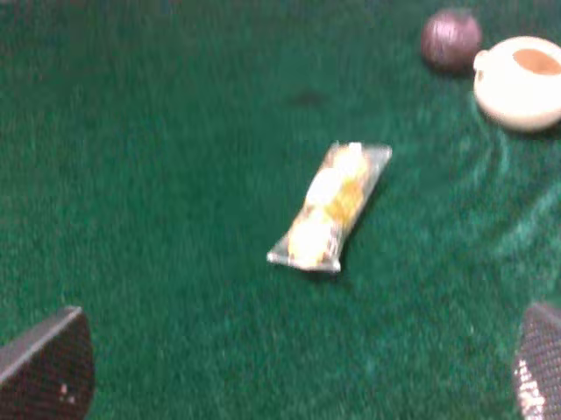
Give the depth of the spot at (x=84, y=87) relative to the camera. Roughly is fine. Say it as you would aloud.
Forty-nine centimetres.
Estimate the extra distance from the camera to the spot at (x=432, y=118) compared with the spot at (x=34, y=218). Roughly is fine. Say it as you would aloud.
Nine centimetres.
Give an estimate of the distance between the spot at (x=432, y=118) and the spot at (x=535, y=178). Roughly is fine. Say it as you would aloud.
Ten centimetres.
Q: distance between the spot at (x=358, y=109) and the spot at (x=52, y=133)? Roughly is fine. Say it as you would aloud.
Twenty-seven centimetres.
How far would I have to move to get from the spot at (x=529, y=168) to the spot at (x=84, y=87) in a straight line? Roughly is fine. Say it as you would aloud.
Forty-one centimetres.
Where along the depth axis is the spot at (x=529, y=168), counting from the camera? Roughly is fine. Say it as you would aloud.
Forty-eight centimetres.
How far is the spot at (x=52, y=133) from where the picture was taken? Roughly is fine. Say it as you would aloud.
Forty-six centimetres.
